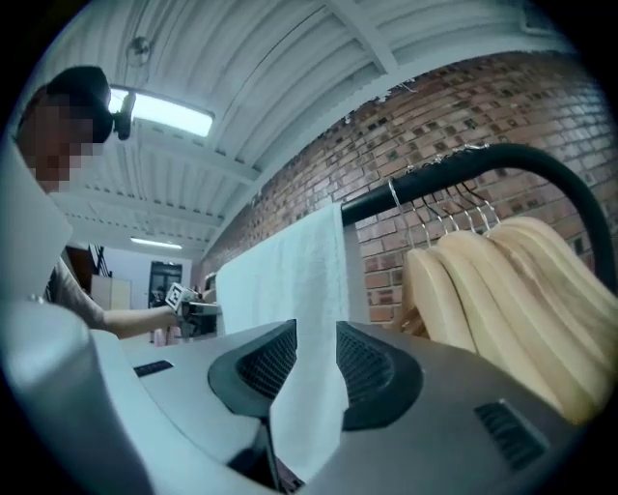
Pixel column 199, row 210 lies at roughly 2209 mm from the camera.
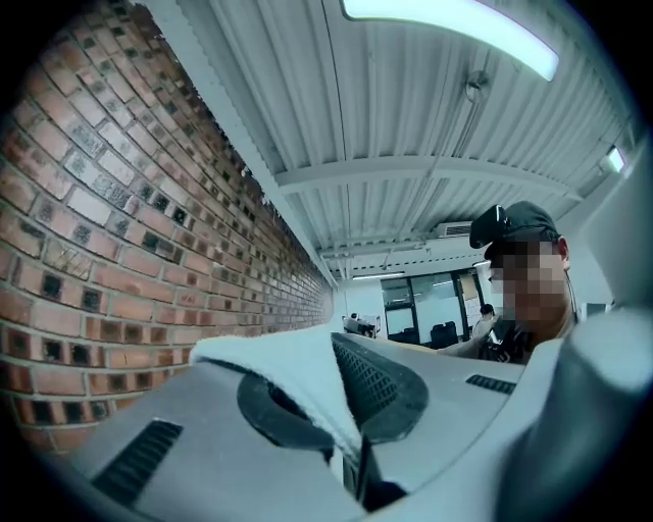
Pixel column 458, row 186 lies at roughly 1434 mm from the camera.
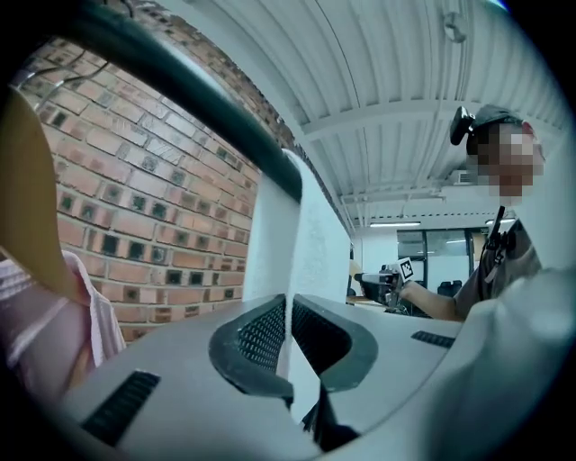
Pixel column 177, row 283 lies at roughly 341 mm from the camera.
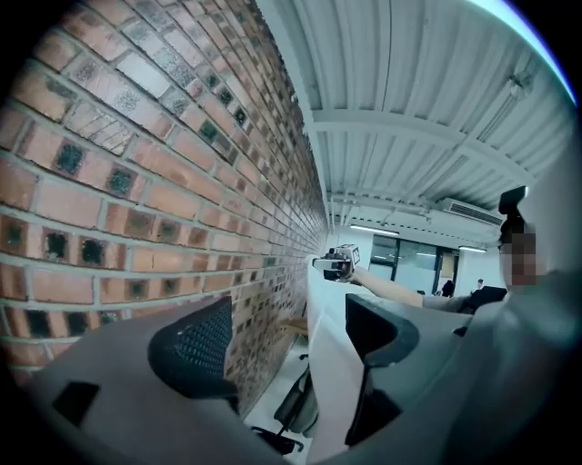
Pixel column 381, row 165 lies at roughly 1565 mm from the camera.
